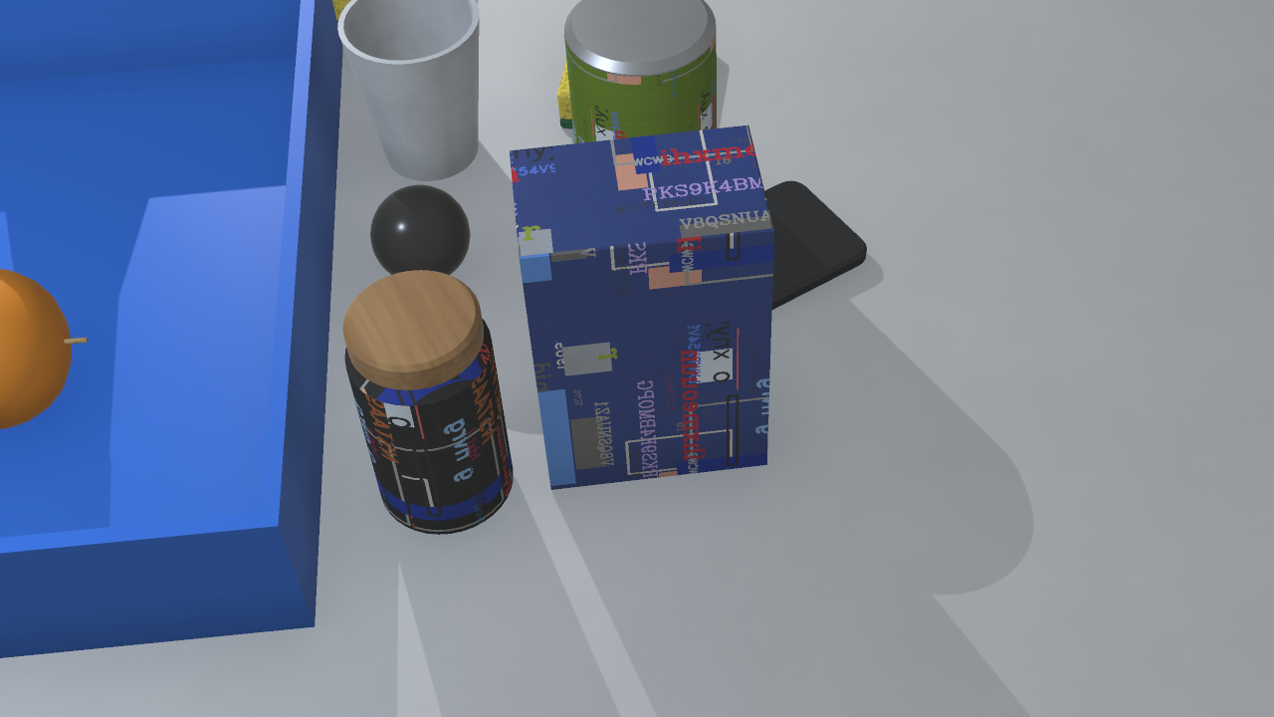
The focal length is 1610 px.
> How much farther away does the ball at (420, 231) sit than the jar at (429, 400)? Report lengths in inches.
6 inches
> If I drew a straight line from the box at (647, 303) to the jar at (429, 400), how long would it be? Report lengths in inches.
4 inches
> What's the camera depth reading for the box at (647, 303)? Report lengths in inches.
25 inches
